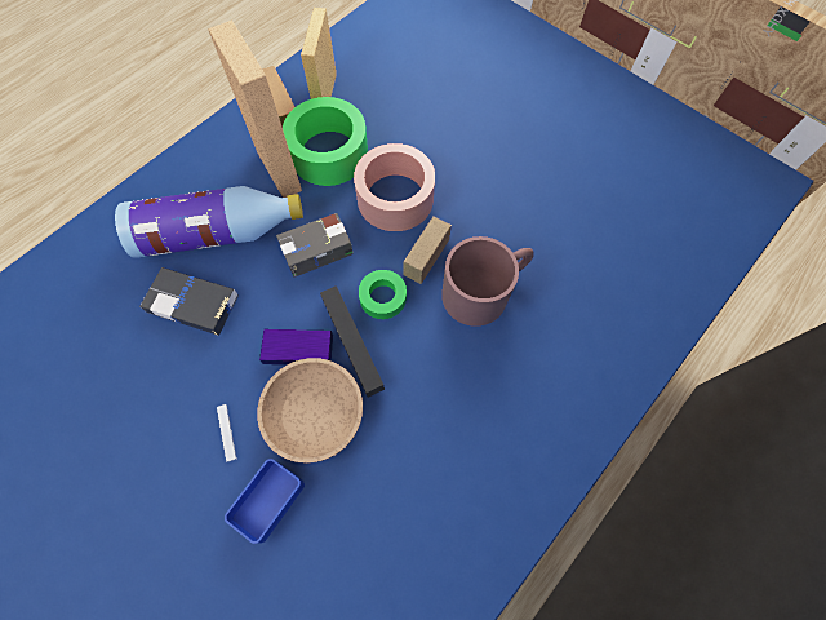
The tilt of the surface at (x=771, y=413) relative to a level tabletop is 90 deg.
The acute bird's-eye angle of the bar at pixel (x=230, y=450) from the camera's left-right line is 72 deg.
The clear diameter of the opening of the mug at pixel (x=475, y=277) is 7.3 centimeters.
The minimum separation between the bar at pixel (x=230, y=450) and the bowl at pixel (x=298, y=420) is 4.1 centimeters.
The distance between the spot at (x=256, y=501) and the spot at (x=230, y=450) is 6.2 centimeters.
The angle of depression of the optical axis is 67 deg.
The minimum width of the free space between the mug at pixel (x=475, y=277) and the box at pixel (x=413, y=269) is 2.4 centimeters.
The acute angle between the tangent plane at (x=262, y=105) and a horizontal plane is 90 deg.
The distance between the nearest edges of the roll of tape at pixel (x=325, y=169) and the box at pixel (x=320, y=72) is 0.8 centimeters.
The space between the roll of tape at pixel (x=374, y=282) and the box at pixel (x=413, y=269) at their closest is 1.1 centimeters.
